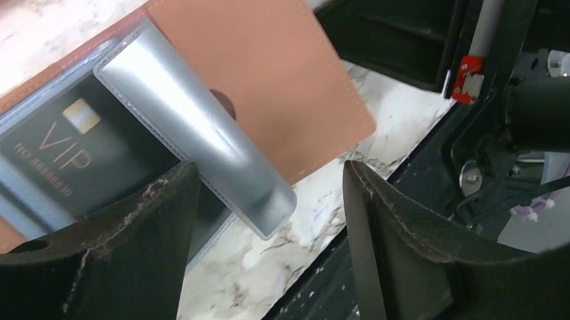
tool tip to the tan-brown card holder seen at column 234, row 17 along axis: 6 cm
